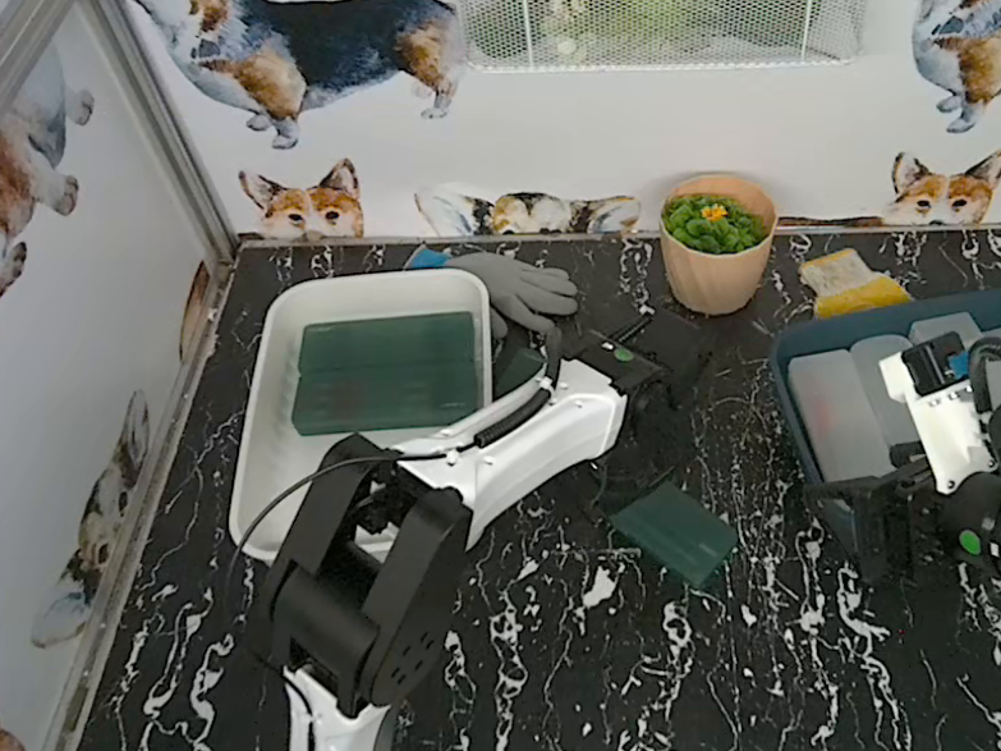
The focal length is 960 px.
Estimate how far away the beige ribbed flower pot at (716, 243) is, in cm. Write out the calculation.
Physical size ≈ 12.5 cm
Edges: (661, 243), (771, 243)
Size in pixels = 771 - 661 = 110 px
Depth = focal length × physical size / size in pixels = 960 × 12.5 / 110 = 109.1 cm
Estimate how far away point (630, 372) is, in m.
0.690
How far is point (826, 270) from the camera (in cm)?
119.1
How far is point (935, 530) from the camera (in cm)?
58.9
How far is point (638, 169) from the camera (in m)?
1.232
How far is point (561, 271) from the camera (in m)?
1.186
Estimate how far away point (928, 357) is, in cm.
57.9
